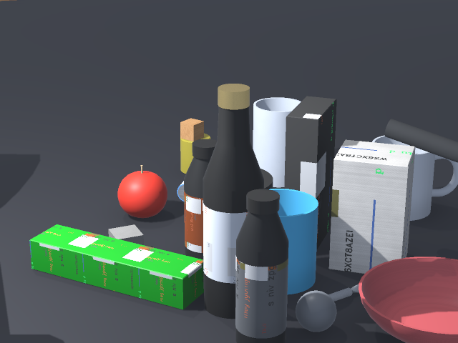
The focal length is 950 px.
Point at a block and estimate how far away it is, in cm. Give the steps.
Location: (192, 129)
Edges: (180, 129), (203, 129)
Size in the image = 203 − 180 = 23 px
Actual size ≈ 3.2 cm
Depth = focal length × actual size ÷ size in the image = 950 × 3.2 ÷ 23 = 132.2 cm
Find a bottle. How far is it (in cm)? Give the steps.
Location: (261, 271)
Edges: (236, 265), (288, 265)
Size in the image = 288 − 236 = 52 px
Actual size ≈ 4.7 cm
Depth = focal length × actual size ÷ size in the image = 950 × 4.7 ÷ 52 = 85.9 cm
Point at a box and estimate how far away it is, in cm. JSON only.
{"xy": [312, 154], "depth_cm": 104.4}
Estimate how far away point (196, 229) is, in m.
1.050
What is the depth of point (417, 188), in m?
1.166
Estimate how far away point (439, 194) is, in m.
1.207
